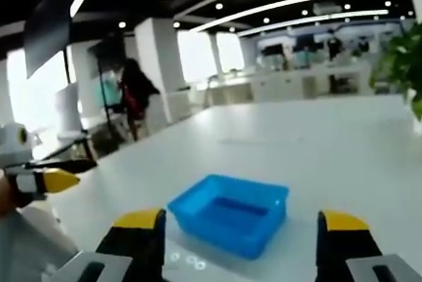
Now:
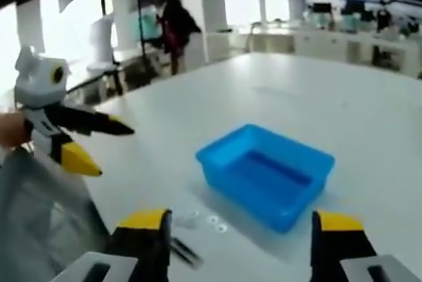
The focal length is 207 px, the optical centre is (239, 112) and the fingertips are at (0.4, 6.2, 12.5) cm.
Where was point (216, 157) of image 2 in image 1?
[186, 206]
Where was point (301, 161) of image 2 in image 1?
[260, 197]
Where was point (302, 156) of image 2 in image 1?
[260, 193]
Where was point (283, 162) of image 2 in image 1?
[246, 202]
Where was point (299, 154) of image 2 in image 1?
[258, 191]
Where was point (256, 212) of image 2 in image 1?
[228, 246]
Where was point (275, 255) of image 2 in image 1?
[250, 278]
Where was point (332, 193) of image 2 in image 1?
[295, 219]
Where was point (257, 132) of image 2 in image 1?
[219, 180]
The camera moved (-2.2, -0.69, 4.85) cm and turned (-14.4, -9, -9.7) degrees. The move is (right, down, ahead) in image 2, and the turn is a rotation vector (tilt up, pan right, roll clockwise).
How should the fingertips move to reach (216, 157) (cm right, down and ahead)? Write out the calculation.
In image 1: (186, 206)
Lens distortion: too large to triangulate
Estimated depth ~ 32.0 cm
Right of the camera ~ -3.5 cm
Down from the camera ~ 7.2 cm
Offset = (right, down, depth) - fingertips = (-3.5, 7.2, 32.0) - (0.4, 6.2, 12.5) = (-3.9, 1.0, 19.5) cm
Between the fingers? no
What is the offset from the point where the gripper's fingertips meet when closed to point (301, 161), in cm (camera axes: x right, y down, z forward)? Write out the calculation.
In image 1: (260, 197)
Lens distortion: too large to triangulate
Estimated depth ~ 29.8 cm
Right of the camera ~ 9.5 cm
Down from the camera ~ 7.5 cm
Offset = (right, down, depth) - fingertips = (9.5, 7.5, 29.8) - (0.4, 6.2, 12.5) = (9.1, 1.3, 17.3) cm
Between the fingers? no
